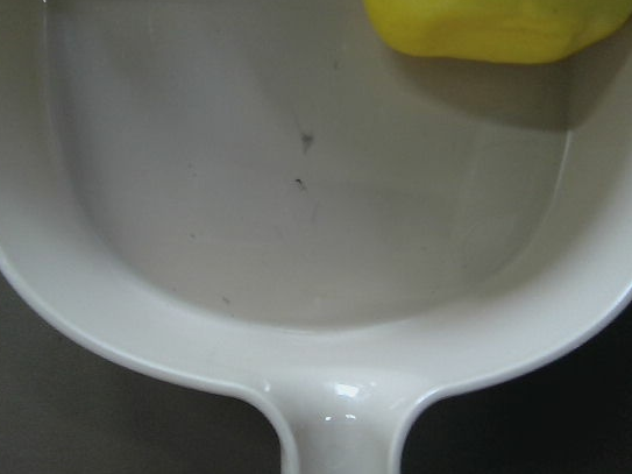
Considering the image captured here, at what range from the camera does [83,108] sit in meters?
0.198

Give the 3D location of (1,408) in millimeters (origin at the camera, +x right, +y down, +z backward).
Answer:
(-115, 63, -195)

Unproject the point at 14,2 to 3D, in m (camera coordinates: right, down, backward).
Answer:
(-0.107, -0.083, -0.189)

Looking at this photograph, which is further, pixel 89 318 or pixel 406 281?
pixel 406 281

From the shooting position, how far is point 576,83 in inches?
8.14

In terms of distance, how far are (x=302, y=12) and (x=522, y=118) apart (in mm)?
92

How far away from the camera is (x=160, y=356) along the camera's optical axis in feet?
0.523

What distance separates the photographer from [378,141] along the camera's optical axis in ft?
0.664

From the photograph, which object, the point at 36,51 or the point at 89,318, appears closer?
the point at 89,318

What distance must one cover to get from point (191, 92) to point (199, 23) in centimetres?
2.6

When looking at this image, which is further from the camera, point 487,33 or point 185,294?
point 185,294

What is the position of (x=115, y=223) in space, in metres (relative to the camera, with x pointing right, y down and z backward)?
(-0.072, -0.005, -0.194)

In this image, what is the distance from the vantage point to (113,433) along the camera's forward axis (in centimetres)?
19.5

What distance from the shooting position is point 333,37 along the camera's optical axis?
0.673 feet

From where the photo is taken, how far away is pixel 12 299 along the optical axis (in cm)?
19.9

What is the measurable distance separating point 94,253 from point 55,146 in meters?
0.042

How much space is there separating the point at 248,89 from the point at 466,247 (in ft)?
0.328

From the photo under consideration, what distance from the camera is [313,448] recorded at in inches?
5.40

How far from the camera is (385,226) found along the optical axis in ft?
0.655

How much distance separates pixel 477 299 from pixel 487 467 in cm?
6.3

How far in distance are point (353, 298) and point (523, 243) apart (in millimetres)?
66
